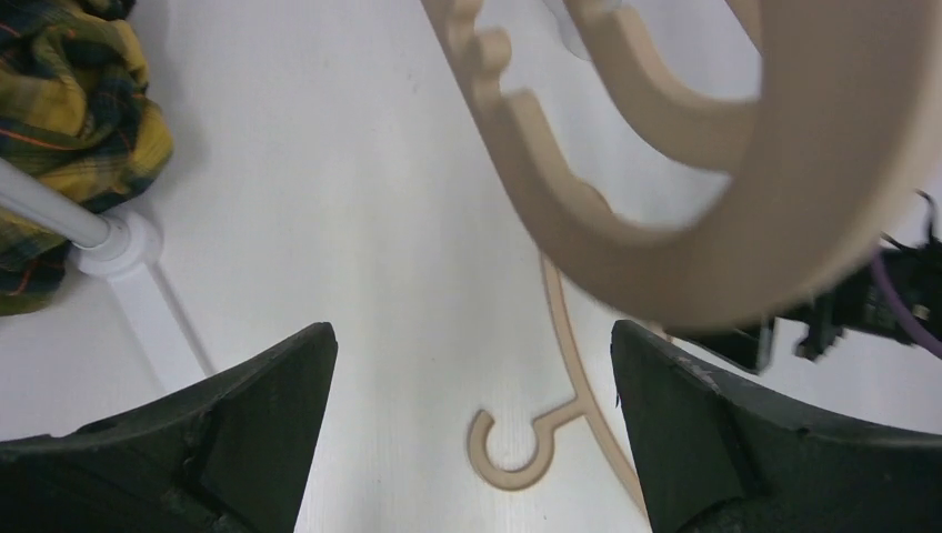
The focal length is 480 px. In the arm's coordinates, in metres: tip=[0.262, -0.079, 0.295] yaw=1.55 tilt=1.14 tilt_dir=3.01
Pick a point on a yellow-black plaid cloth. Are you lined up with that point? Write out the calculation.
Yellow-black plaid cloth: at (83, 128)
Going straight down, the gripper lands at: (401, 368)
Offset right in the image ≈ -0.215 m
Offset up in the image ≈ 0.146 m
Image right, in the arm's axes = (cos(yaw), sin(yaw)) = (cos(1.55), sin(1.55)) = (0.021, 1.000)
Image up, in the arm's axes = (-sin(yaw), cos(yaw)) = (-1.000, 0.021)
Move = offset right * image right + offset up * image up = -0.215 * (0.021, 1.000) + 0.146 * (-1.000, 0.021) = (-0.151, -0.212) m
Goal = tip + move = (0.262, -0.079) + (-0.151, -0.212) = (0.111, -0.291) m
Distance to move = sqrt((-0.151)^2 + (-0.212)^2) = 0.260 m
Lined up (within 0.02 m)? 0.260 >= 0.02, so no
